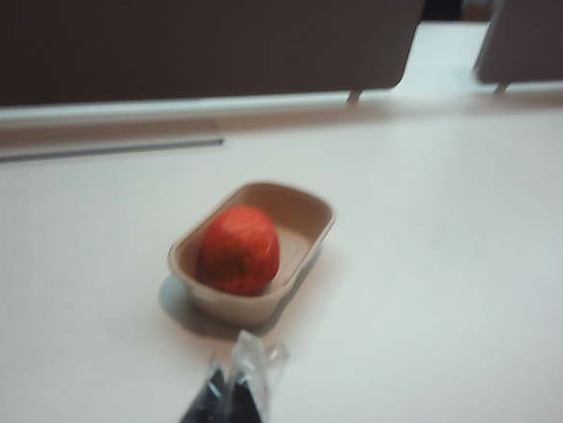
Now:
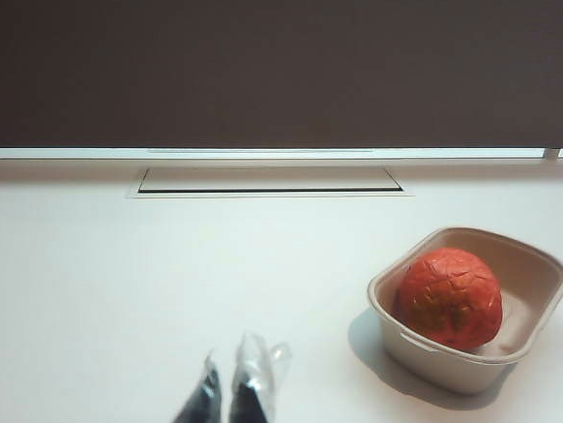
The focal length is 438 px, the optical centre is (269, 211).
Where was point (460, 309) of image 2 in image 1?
[243, 260]
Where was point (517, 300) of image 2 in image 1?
[301, 238]
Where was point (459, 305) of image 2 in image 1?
[243, 257]
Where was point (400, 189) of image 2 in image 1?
[221, 142]
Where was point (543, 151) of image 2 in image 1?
[348, 94]
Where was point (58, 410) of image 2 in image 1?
out of view
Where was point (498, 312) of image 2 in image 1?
[275, 256]
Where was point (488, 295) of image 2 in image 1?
[265, 245]
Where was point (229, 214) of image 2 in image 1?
[42, 186]
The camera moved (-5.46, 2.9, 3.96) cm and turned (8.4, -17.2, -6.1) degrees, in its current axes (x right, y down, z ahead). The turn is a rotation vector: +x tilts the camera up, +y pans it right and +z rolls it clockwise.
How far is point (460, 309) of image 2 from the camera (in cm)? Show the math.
In image 1: (243, 260)
Lens distortion: small
Corrected for the turn = (243, 260) rotated by (-8.4, 17.2, 6.1) degrees = (369, 333)
Shift in x = 369 - 460 = -91 px
Pixels from centre = 369 - 269 = 100 px
Depth = (focal length * move right - pixels from centre * move ahead) / shift = (438 * (-5.46) - 100 * 3.96) / (-91) = (-2391.48 - 396) / (-91) = -2787.48 / (-91) = 30.6 cm
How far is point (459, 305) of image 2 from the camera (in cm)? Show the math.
In image 1: (243, 257)
Lens distortion: small
Corrected for the turn = (243, 257) rotated by (-8.4, 17.2, 6.1) degrees = (369, 330)
Shift in x = 369 - 459 = -90 px
Pixels from centre = 369 - 269 = 100 px
Depth = (focal length * move right - pixels from centre * move ahead) / shift = (438 * (-5.46) - 100 * 3.96) / (-90) = (-2391.48 - 396) / (-90) = -2787.48 / (-90) = 31.0 cm
